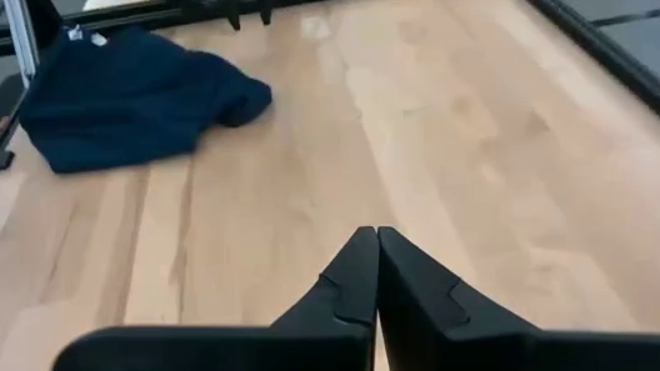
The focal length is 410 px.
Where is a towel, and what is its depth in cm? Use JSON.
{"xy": [126, 94], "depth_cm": 47.9}
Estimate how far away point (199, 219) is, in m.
0.380
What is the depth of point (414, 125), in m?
0.443
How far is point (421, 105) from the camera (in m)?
0.464
